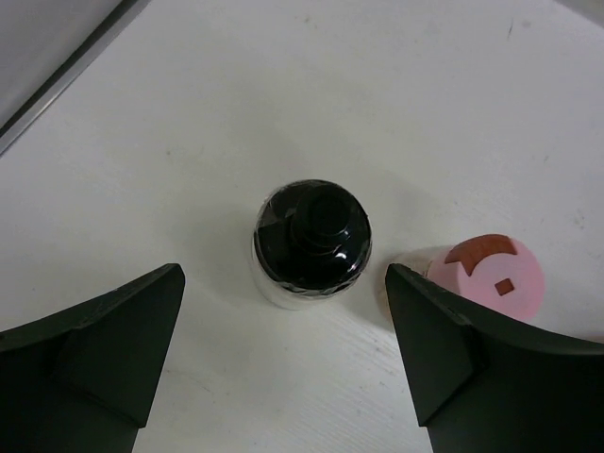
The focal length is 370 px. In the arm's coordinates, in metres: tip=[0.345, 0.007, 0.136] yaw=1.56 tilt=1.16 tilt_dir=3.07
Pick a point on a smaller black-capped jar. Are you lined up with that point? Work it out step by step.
Smaller black-capped jar: at (311, 244)
Spot straight below the gripper: (279, 280)
Error right in the image ≈ 0.011 m
Error up in the image ≈ 0.012 m
Image right, in the arm's axes = (cos(yaw), sin(yaw)) = (cos(1.56), sin(1.56)) = (0.011, 1.000)
Image up, in the arm's axes = (-sin(yaw), cos(yaw)) = (-1.000, 0.011)
Move = error right * image right + error up * image up = 0.011 * (0.011, 1.000) + 0.012 * (-1.000, 0.011) = (-0.012, 0.011) m
Target = tip + move = (0.345, 0.007) + (-0.012, 0.011) = (0.333, 0.018) m
Length of the move = sqrt((-0.012)^2 + 0.011^2) = 0.016 m
Lined up (within 0.02 m)? 0.016 < 0.02, so yes
